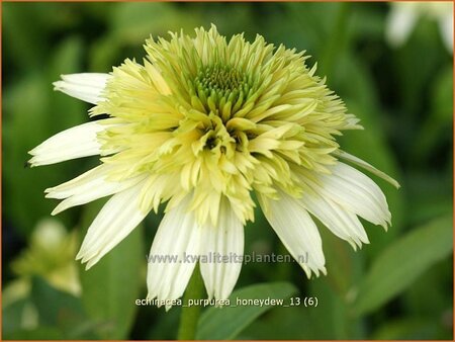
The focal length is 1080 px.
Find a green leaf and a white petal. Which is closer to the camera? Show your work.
Green leaf: at (404, 263), depth ≈ 32.7 cm
White petal: at (173, 254), depth ≈ 23.4 cm
Compare the depths: 23.4 < 32.7
Closer to the camera: white petal
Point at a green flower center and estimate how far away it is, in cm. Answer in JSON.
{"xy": [221, 88], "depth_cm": 24.6}
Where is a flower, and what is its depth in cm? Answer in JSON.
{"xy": [212, 157], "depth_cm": 24.1}
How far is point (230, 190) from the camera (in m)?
0.234
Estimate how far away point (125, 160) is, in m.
0.242
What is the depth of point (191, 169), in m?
0.240
